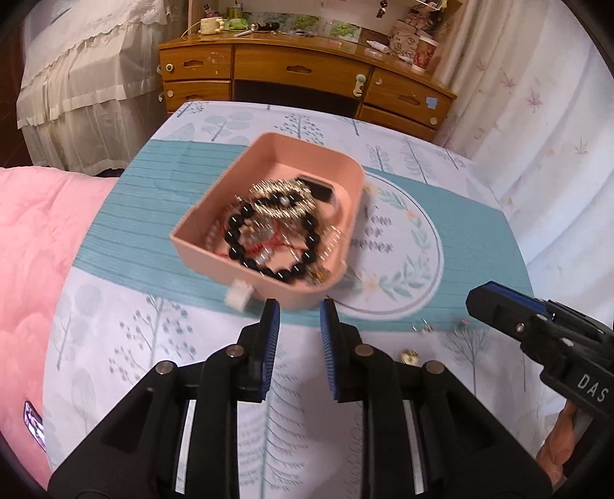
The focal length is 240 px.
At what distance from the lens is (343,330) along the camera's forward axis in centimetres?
9.1

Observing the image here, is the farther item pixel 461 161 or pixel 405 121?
pixel 405 121

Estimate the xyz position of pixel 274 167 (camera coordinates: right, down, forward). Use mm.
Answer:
(-34, -95, 288)

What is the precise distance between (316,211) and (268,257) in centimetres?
6.0

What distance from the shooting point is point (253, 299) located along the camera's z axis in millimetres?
195

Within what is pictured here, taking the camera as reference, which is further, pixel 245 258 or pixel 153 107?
pixel 153 107

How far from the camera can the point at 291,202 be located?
216 millimetres

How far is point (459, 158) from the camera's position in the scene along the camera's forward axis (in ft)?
1.39

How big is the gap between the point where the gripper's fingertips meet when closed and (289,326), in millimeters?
67

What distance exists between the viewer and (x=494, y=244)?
11.40 inches

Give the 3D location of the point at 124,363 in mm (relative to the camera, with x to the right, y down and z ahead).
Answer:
(-152, 104, 140)

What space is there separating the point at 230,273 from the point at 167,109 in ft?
3.44

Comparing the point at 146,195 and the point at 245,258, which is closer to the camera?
the point at 245,258

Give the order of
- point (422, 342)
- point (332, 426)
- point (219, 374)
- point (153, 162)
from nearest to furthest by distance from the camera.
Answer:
1. point (219, 374)
2. point (332, 426)
3. point (422, 342)
4. point (153, 162)

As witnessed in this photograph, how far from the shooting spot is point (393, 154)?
36.1cm

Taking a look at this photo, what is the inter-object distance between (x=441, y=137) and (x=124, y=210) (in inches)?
39.94

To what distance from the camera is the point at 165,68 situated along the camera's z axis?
64.2 centimetres

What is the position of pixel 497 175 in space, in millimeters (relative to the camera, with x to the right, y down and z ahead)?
(554, -186, 474)

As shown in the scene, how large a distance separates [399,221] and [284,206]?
0.15 metres

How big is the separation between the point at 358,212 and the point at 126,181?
0.30 meters

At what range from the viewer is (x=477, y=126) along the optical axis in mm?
554

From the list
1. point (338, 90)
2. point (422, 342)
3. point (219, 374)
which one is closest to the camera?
point (219, 374)

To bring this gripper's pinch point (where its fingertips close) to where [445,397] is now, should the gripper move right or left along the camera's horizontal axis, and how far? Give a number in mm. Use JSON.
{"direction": "right", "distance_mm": 42}

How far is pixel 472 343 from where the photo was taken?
0.640 feet

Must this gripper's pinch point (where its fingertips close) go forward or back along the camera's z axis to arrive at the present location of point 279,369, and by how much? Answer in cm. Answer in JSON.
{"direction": "forward", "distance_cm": 3.6}

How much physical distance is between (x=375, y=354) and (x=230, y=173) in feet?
0.66

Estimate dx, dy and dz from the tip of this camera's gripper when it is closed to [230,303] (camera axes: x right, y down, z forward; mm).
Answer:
(-51, 10, 32)
